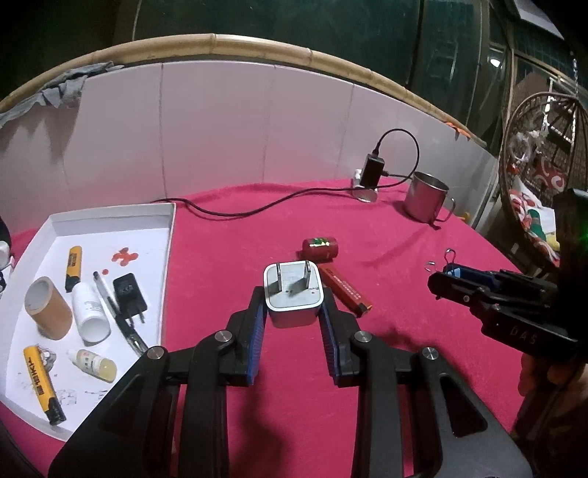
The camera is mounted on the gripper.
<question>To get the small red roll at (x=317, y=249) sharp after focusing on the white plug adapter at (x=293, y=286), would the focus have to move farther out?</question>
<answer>Yes.</answer>
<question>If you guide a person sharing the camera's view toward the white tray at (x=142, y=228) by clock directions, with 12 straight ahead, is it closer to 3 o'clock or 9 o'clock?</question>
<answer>9 o'clock.</answer>
